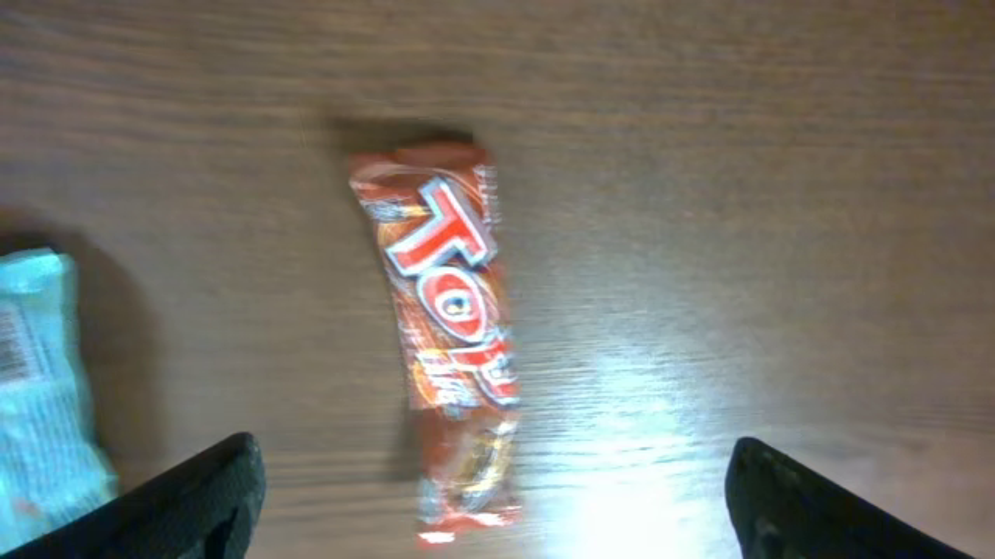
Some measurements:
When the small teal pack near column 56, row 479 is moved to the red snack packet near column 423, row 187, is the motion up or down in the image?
up
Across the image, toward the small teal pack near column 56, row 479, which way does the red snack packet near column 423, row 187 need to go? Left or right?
left
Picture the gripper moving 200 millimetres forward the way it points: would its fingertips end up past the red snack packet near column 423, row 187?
yes
